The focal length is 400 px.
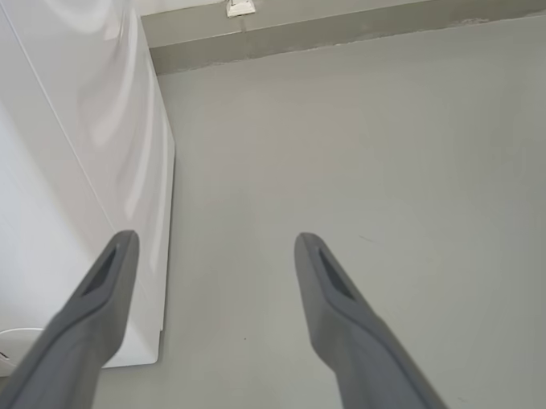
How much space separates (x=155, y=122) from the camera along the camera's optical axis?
0.560m

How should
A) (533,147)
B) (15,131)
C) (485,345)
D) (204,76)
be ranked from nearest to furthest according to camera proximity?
(15,131) → (485,345) → (533,147) → (204,76)

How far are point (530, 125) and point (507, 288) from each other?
0.316 meters

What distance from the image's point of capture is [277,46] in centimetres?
90.1

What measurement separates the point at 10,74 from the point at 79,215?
4.27 inches

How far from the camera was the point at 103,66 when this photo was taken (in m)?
0.351

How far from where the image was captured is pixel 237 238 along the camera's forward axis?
56.1 cm

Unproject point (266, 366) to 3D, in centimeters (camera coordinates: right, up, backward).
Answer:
(-0.9, -17.1, -43.8)

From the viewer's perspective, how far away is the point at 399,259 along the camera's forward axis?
1.712ft

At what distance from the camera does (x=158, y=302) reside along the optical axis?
46.0cm

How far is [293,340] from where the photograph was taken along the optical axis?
18.02 inches

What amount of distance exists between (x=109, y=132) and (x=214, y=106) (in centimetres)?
46.5

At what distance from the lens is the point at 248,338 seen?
18.15 inches

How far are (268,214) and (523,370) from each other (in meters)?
0.323

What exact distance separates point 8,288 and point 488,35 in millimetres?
978

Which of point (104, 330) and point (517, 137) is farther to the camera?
point (517, 137)

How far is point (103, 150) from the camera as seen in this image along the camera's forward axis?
12.95 inches

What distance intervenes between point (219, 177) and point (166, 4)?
0.594 metres

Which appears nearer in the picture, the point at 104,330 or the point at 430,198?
the point at 104,330

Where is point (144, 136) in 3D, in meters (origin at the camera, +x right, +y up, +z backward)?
(-0.161, 0.085, -0.480)

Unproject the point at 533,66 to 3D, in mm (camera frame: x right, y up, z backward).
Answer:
(470, 253, -789)

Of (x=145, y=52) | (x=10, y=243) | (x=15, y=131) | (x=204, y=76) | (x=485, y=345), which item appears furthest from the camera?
(x=204, y=76)

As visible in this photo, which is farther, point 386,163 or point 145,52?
point 386,163
